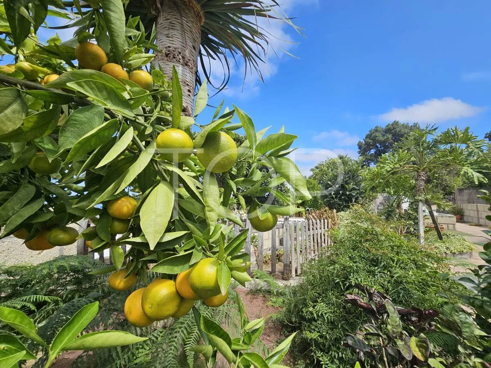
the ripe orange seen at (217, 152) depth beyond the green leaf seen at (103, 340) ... 0.08 m
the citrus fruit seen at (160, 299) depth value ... 0.42 m
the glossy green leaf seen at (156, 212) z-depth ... 0.36 m
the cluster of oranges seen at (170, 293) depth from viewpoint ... 0.43 m
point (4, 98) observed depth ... 0.35 m
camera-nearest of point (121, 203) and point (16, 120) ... Point (16, 120)
